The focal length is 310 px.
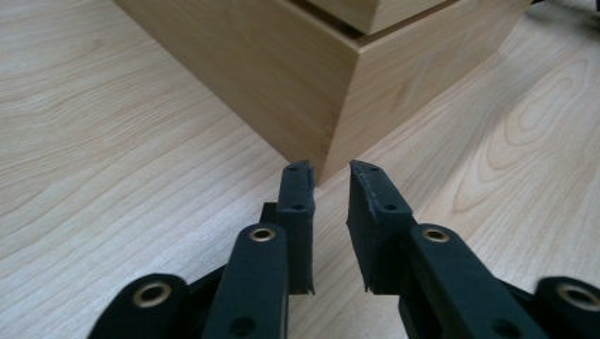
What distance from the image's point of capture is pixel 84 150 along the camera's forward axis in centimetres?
14.5

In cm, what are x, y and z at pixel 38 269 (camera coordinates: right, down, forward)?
(-9.6, 3.7, 11.2)

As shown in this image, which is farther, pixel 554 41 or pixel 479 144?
pixel 554 41

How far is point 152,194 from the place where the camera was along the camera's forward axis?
0.448 ft

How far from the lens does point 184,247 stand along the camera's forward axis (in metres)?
0.124

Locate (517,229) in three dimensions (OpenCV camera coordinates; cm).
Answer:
(10.9, 3.0, 15.3)

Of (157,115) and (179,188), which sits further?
(157,115)

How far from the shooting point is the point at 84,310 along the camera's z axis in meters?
0.106

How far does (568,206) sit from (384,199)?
155mm

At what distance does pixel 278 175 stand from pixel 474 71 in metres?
0.189

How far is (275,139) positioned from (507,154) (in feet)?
0.466

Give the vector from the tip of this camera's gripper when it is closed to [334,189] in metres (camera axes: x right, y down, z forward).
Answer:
(0.007, 0.003, 0.039)

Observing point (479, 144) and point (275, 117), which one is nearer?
point (275, 117)

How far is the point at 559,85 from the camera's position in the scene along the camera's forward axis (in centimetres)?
24.5

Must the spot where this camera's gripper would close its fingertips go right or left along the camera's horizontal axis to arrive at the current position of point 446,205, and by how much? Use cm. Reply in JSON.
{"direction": "right", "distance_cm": 6.5}

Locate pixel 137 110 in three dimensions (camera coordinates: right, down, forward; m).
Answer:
(-0.087, -0.032, 0.165)

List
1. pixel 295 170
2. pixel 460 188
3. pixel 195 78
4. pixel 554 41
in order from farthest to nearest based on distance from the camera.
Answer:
pixel 554 41 → pixel 195 78 → pixel 460 188 → pixel 295 170

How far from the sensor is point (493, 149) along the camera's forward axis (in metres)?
0.187

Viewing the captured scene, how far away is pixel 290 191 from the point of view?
0.081 meters

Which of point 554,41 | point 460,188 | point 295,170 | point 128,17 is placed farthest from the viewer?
point 554,41

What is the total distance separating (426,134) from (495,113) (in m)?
0.064

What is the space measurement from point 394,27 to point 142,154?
12.4 centimetres

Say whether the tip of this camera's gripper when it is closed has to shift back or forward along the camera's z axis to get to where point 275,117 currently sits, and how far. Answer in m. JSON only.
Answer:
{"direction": "forward", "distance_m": 0.033}

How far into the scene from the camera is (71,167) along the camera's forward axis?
0.455 ft

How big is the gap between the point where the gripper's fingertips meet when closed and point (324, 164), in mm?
26

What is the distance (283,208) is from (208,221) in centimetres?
7.0

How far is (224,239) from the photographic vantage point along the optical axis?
12.9 cm
